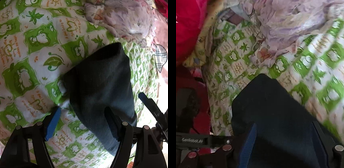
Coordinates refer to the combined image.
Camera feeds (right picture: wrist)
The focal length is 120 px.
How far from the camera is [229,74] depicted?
35.4 cm

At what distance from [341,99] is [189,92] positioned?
9.40 inches

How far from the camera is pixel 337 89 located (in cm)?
14.9

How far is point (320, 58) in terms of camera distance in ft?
0.614

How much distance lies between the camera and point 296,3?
0.189 metres

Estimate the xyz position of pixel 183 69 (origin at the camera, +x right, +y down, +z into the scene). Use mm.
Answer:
(-328, -65, 447)

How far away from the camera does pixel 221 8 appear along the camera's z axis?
29.5cm

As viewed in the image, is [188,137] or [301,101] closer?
[188,137]

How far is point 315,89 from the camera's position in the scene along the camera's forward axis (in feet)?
0.582

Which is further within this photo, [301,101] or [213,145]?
[301,101]

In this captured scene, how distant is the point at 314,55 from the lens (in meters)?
0.196

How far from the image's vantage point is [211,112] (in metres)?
0.383

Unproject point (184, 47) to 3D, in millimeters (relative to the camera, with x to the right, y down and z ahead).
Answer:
(-191, -91, 253)

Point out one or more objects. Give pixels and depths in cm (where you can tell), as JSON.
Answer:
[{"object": "pants", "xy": [280, 120]}, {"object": "floral quilt", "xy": [296, 4], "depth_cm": 18.9}]

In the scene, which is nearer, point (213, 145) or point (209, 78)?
point (213, 145)

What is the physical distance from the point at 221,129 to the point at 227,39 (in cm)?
26.5

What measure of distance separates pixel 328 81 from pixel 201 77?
0.567 metres

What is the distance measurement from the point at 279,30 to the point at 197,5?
0.598 ft
